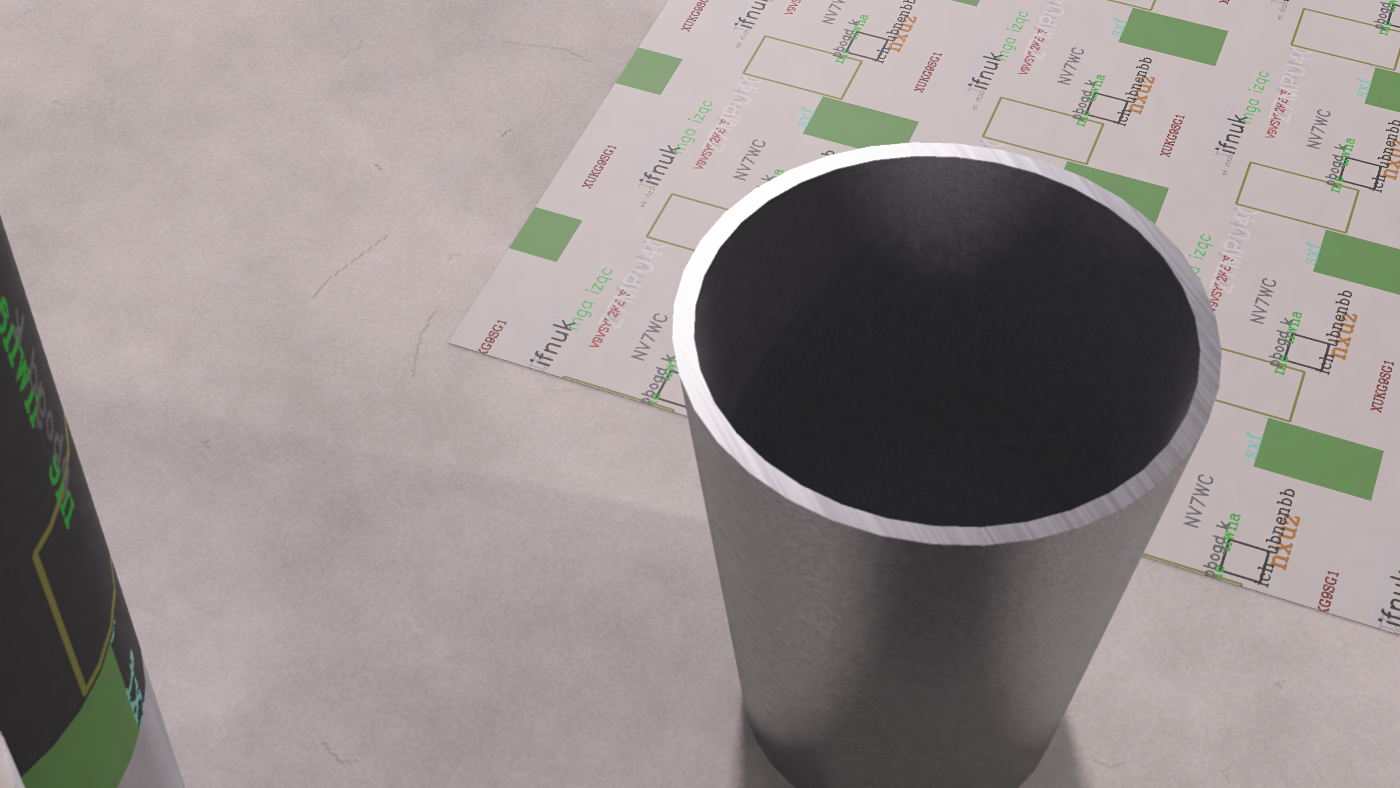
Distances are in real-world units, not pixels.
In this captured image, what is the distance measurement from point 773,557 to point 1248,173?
0.20m

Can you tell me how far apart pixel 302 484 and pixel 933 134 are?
0.521 feet

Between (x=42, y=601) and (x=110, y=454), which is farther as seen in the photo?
(x=110, y=454)

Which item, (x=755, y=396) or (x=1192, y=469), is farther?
(x=1192, y=469)

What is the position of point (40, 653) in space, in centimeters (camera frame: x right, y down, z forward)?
(-8.8, 3.4, 29.6)

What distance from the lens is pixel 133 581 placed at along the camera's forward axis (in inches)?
15.88

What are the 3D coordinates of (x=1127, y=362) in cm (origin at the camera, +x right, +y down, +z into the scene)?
(6.6, -0.5, 34.3)

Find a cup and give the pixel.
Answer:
(933, 410)

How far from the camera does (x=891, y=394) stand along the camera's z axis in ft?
1.23

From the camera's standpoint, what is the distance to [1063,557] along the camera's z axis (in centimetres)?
30.1

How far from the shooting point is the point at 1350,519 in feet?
1.36

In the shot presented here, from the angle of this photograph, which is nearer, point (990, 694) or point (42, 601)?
point (42, 601)

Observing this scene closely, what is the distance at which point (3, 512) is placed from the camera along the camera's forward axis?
0.28 m

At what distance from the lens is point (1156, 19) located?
508 millimetres

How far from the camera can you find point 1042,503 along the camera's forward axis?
1.232 ft

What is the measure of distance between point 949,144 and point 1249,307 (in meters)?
0.13

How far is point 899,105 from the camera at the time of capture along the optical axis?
1.603 feet

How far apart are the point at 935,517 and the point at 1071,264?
0.213 ft
